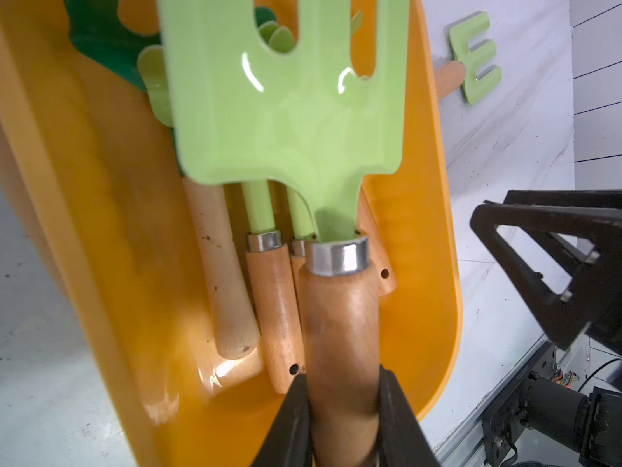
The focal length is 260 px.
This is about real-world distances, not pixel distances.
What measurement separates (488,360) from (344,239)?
345 millimetres

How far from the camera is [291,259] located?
0.157 metres

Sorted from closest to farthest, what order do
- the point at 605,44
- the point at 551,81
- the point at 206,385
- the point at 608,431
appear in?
1. the point at 206,385
2. the point at 608,431
3. the point at 551,81
4. the point at 605,44

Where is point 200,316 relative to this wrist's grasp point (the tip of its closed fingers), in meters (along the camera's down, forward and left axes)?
(-0.008, 0.054, 0.069)

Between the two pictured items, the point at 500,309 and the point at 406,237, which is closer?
the point at 406,237

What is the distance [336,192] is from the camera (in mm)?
72

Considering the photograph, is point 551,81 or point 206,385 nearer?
point 206,385

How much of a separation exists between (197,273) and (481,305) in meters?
0.302

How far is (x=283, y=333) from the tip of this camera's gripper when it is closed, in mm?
60

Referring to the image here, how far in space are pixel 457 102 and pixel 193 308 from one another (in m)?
0.279

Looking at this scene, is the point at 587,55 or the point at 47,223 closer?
the point at 47,223

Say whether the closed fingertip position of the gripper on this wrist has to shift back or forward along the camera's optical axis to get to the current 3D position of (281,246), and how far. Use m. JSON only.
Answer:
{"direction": "forward", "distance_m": 0.053}

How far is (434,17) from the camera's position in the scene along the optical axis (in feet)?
0.731

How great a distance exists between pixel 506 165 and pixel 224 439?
37.4 centimetres

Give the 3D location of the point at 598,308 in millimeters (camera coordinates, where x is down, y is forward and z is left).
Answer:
(31, 102, -128)

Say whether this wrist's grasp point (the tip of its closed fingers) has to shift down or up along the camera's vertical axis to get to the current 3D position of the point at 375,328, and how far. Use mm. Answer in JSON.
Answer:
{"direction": "up", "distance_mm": 25}

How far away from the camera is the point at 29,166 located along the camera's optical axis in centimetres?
7.1

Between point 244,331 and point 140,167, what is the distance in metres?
0.090

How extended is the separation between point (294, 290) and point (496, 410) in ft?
1.082

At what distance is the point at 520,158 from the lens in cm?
31.6

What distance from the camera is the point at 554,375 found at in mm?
378

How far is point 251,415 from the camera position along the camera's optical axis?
0.155 m

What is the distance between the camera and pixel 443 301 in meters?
0.165

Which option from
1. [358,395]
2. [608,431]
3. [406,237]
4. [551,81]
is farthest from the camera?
[551,81]

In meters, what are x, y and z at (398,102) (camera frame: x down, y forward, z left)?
(-0.036, 0.075, -0.026)

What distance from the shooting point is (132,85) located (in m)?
0.129

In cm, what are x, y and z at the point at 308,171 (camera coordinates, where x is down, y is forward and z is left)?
(-1.5, 6.9, 0.0)
